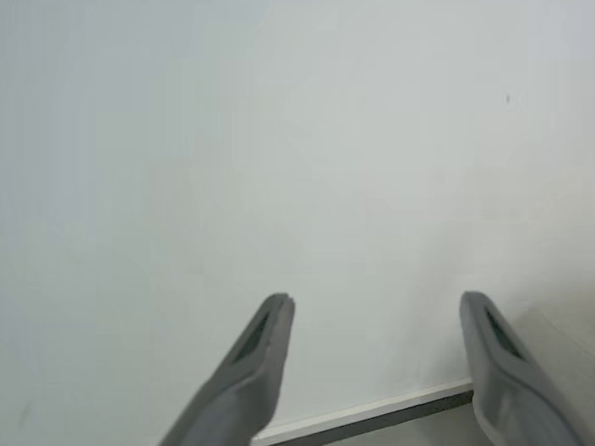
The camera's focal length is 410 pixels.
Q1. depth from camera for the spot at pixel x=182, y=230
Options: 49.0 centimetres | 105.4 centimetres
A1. 49.0 centimetres

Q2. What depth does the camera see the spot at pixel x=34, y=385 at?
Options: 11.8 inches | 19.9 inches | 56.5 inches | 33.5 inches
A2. 19.9 inches

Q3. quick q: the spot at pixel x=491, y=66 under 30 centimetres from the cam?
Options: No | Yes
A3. No

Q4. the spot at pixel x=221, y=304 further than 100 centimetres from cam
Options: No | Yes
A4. No

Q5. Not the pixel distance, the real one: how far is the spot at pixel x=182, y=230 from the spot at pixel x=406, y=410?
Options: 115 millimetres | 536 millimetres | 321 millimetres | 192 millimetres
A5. 536 millimetres

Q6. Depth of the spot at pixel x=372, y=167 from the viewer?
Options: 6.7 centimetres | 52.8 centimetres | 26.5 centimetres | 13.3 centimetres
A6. 52.8 centimetres

